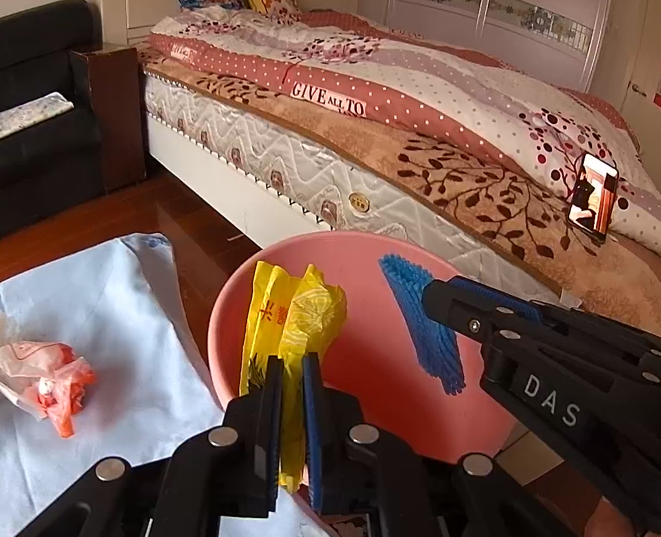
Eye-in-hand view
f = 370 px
Input: What depth would a depth sensor at the camera report for pixel (x=492, y=30) in inches? Leave out the unit.
Output: 81.7
Input: Checking: how far is pixel (x=520, y=232) from my camera right now in inches? Leave out the unit.
Output: 17.9
Input: Depth reading at pixel (x=318, y=440) in inches? Leave out the unit.
Output: 3.1
